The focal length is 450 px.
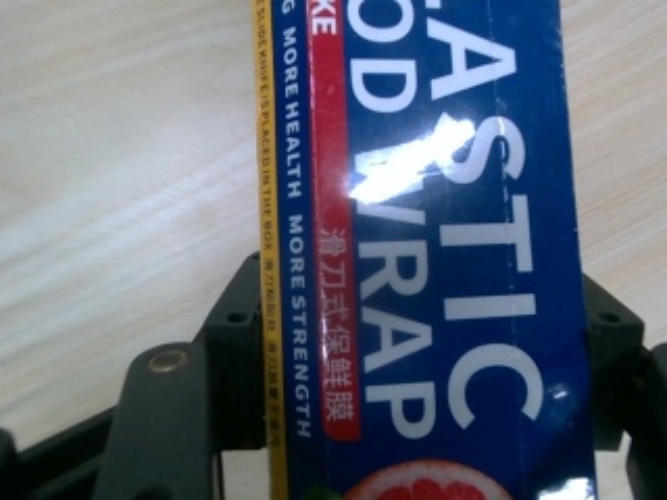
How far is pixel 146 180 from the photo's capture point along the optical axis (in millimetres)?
143

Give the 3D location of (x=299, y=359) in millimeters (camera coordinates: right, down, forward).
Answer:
(-5, 16, 66)

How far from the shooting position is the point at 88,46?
0.140 m

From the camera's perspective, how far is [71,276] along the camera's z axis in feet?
0.461

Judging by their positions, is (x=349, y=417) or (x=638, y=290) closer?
(x=349, y=417)

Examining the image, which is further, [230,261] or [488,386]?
[230,261]

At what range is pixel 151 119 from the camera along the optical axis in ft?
0.469

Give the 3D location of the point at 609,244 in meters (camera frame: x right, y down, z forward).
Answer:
(0.102, -0.002, 0.162)

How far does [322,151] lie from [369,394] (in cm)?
3.6

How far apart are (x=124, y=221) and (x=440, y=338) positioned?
0.371 feet

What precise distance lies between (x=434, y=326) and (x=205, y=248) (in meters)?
0.098

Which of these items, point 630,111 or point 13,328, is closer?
point 13,328

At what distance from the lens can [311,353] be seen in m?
0.065

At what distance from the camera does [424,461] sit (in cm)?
6.3

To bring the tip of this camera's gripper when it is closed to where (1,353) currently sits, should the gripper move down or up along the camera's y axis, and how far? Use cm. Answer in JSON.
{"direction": "down", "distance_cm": 2.3}

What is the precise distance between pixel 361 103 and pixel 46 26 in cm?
12.3

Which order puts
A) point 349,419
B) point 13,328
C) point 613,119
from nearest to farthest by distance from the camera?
point 349,419, point 13,328, point 613,119

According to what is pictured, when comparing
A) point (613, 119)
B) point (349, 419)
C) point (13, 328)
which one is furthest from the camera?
point (613, 119)

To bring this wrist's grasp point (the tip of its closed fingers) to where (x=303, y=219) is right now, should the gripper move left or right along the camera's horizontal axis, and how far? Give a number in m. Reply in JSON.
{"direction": "left", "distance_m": 0.020}

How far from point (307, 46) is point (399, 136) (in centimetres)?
2.0

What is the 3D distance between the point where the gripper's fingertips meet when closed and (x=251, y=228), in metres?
0.056

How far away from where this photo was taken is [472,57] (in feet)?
0.231

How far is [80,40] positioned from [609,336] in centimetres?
16.0

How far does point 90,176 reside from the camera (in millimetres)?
141

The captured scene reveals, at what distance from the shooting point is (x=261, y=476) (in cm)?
13.9

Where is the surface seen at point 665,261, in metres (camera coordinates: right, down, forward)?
(0.127, 0.004, 0.165)

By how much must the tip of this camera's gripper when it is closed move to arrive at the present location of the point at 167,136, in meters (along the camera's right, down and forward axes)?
(-0.067, -0.043, 0.031)
